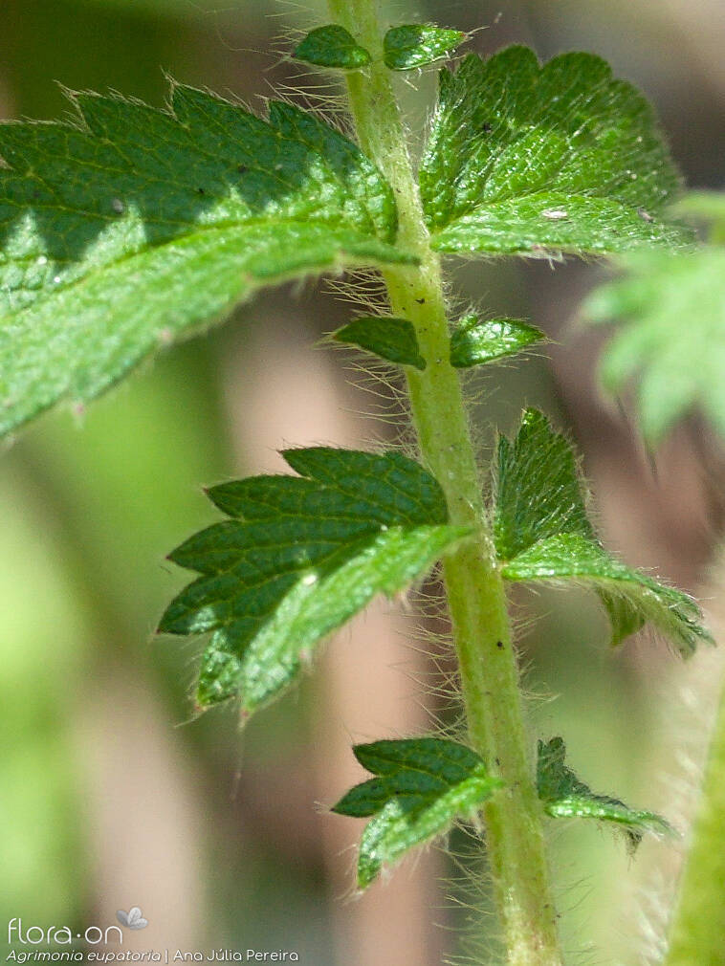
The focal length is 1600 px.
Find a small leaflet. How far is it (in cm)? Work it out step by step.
Pixel: (301, 562)
Opposite edges: (197, 687), (421, 467)
Size in the image = sqrt((421 - 197)^2 + (687 - 467)^2) = 314 px
True size ≈ 1.5 cm
Distance from the camera = focal length * true size / size in the image = 1600 * 1.5 / 314 = 7.6 cm
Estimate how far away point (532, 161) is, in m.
0.084
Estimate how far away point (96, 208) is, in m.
0.078
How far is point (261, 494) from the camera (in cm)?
7.8
